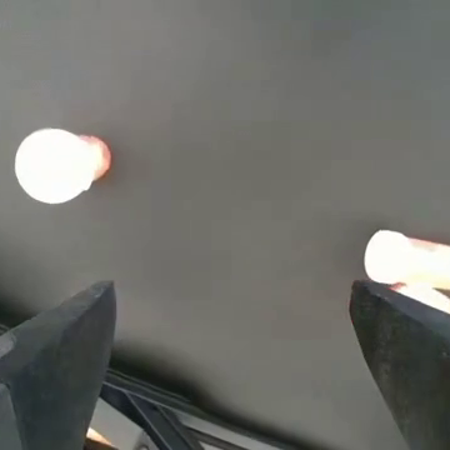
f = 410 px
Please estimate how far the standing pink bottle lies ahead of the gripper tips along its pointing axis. That'd be 1.8 in.
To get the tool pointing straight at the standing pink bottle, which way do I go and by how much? Adjust 2.3 in to the left and 1.1 in up.
